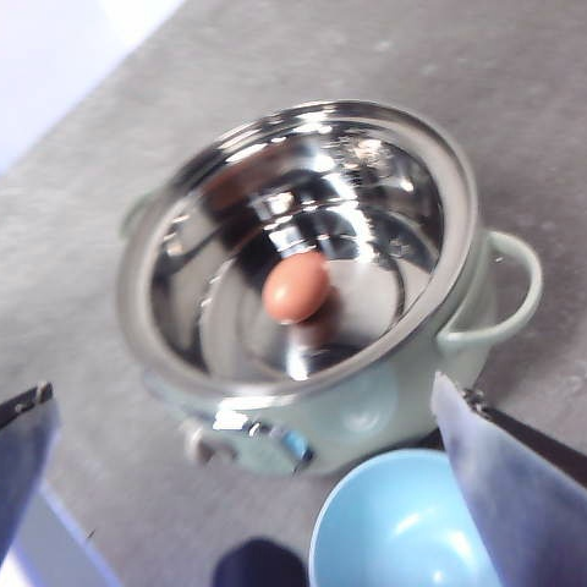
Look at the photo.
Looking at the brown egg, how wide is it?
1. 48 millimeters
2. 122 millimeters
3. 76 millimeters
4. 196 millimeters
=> 1
